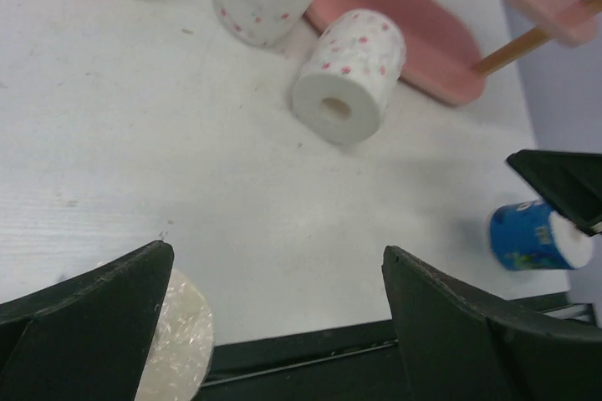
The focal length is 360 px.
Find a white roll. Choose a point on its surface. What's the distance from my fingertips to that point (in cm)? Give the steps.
Where the fingertips would meet: pixel (273, 246), depth ≈ 14.9 cm
White roll: pixel (344, 87), depth ≈ 38.5 cm
Forward = object depth − fingertip depth = 38.5 − 14.9 = 23.6 cm
Right of the fingertips ≈ 6.6 cm
Down from the fingertips ≈ -14.2 cm
Distance = √(forward² + right² + down²) = √(23.6² + 6.6² + (-14.2)²) = 28.3 cm
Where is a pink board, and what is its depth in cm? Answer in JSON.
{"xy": [442, 48], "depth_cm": 60.0}
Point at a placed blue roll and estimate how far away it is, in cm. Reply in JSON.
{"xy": [538, 242], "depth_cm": 51.7}
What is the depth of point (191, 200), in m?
0.37
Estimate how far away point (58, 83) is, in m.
0.34
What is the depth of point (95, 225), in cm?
32.4
